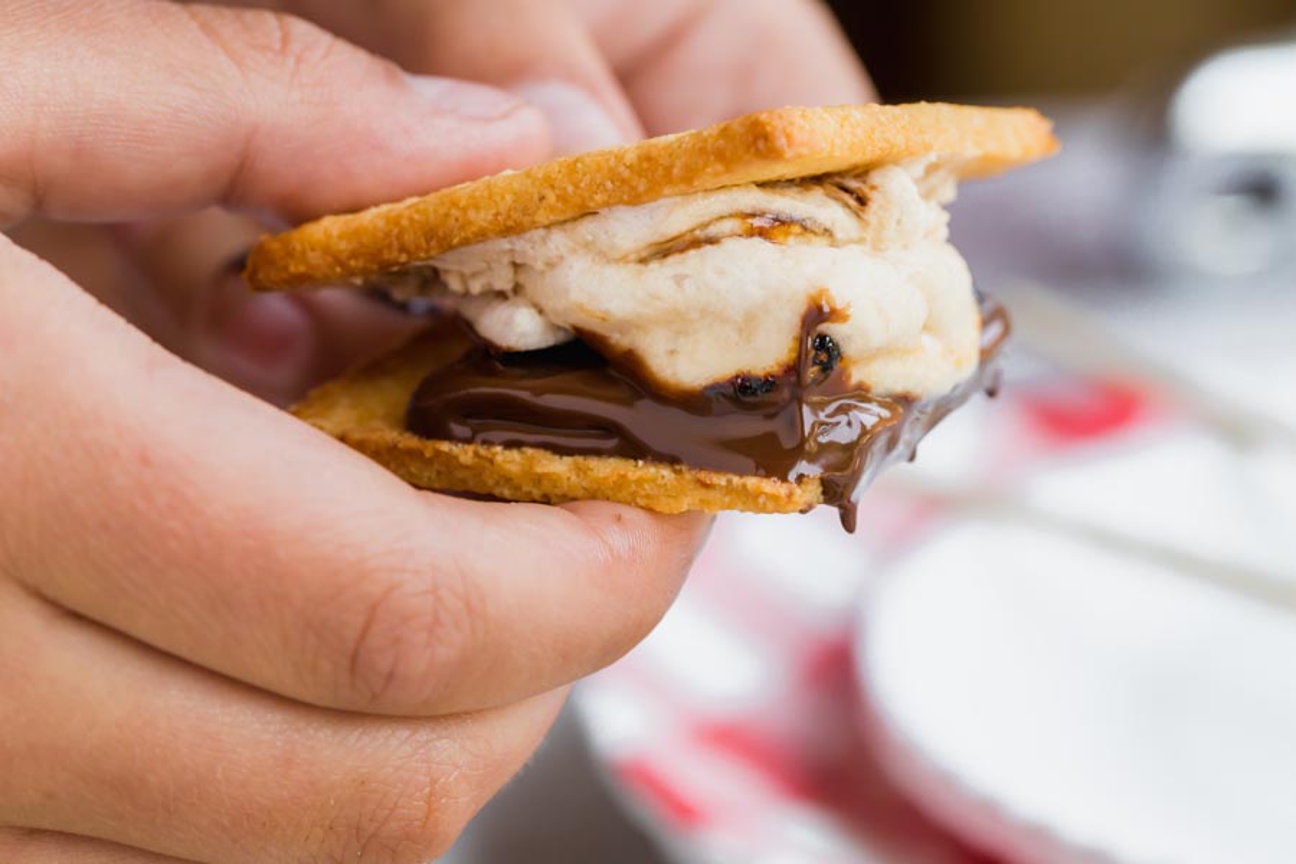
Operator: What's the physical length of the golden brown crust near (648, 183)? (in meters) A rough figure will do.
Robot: 0.07
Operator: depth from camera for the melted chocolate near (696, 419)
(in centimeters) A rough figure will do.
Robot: 17
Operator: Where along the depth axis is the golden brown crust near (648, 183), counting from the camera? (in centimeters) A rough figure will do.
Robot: 17
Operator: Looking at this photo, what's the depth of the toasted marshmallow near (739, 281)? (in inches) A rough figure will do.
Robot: 7
